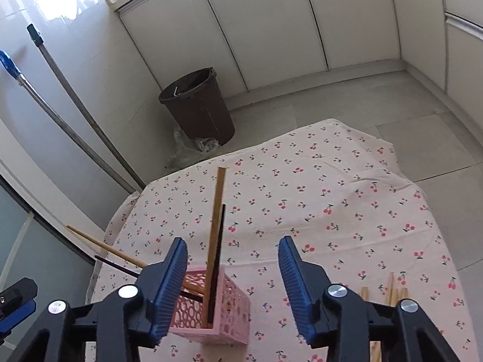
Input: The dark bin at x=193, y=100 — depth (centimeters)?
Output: 89.4 centimeters
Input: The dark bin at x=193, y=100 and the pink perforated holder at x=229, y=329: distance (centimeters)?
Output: 81.9 centimeters
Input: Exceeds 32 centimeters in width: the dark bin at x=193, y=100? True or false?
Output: false
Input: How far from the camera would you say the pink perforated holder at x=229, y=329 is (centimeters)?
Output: 23.5 centimeters
